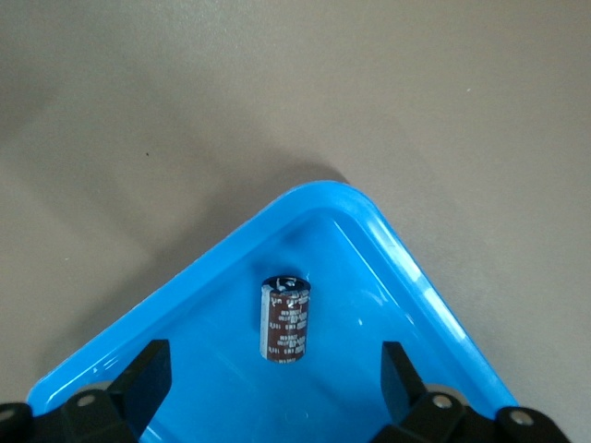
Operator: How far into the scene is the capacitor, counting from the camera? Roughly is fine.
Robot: roughly 21 centimeters
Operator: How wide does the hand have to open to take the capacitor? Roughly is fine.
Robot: roughly 3 centimeters
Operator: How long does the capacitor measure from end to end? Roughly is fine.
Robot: roughly 5 centimeters
